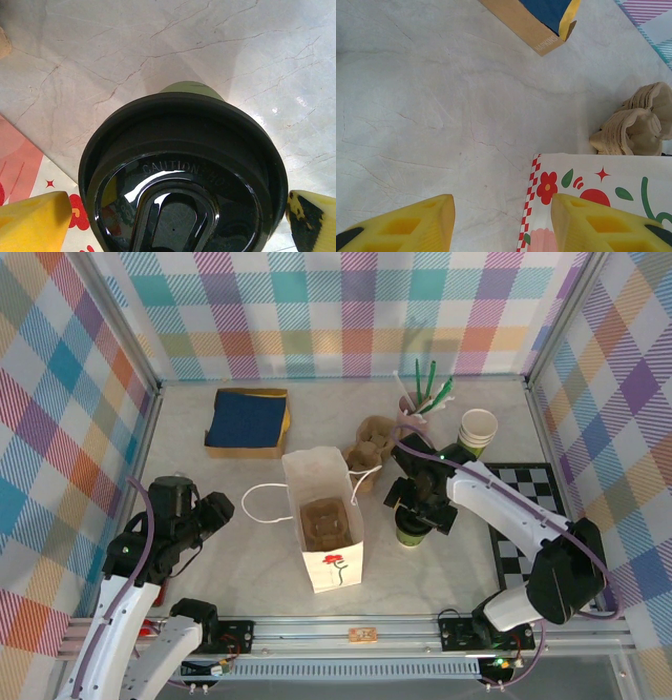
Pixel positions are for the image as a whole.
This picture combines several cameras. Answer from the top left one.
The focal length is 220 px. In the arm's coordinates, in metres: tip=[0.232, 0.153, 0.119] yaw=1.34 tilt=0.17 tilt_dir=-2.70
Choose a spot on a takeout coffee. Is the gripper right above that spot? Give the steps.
Takeout coffee: at (182, 169)
Where the gripper would land: (178, 201)
Gap right in the image ≈ 0.002 m
Gap up in the image ≈ 0.021 m
Image right, in the arm's axes = (cos(yaw), sin(yaw)) = (cos(1.34), sin(1.34)) = (0.229, 0.973)
Image up, in the arm's axes = (-sin(yaw), cos(yaw)) = (-0.973, 0.229)
Move = gap right × image right + gap up × image up = 0.002 × (0.229, 0.973) + 0.021 × (-0.973, 0.229) = (-0.020, 0.007) m
New position = tip + move = (0.232, 0.153) + (-0.020, 0.007) = (0.212, 0.160) m
Length of the move = √((-0.020)² + 0.007²) = 0.021 m
Lined up (within 0.02 m)? 0.021 ≥ 0.02, so no
